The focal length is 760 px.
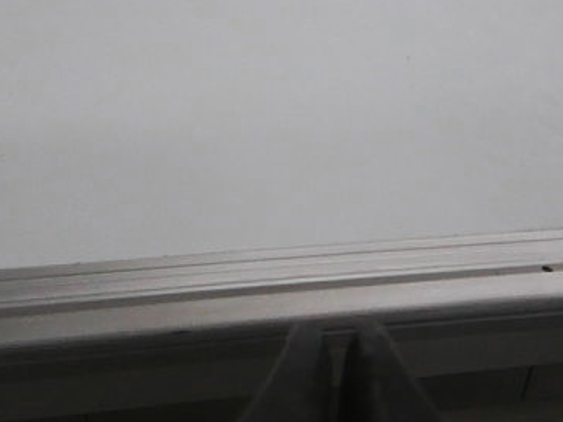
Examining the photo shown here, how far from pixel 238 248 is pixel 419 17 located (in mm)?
77

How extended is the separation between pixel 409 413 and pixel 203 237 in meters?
0.103

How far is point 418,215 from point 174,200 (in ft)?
0.197

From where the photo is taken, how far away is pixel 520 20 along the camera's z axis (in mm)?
200

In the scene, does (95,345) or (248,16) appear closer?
(95,345)

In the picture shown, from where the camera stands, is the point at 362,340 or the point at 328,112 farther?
the point at 328,112

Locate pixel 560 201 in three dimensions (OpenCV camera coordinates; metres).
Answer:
(0.072, -0.002, 0.193)

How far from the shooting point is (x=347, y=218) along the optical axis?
18.7 cm

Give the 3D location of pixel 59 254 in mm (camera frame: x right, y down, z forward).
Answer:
(-50, 10, 180)

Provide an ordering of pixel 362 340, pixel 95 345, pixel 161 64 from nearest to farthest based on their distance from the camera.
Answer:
pixel 362 340
pixel 95 345
pixel 161 64

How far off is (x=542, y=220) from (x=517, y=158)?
0.017 meters

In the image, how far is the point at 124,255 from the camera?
0.182m

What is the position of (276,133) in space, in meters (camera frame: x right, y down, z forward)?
(-0.001, -0.019, 0.189)

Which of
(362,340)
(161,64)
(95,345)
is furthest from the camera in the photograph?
(161,64)

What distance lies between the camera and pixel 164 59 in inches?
7.48

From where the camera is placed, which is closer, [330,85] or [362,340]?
[362,340]

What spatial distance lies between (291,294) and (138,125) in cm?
5.5

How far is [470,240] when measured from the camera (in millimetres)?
189

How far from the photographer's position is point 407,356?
18.2 cm

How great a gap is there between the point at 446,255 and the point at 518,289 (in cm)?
1.9

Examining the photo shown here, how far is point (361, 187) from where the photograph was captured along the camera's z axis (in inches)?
7.43

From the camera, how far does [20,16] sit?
189 millimetres

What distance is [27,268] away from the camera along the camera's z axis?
0.587 feet
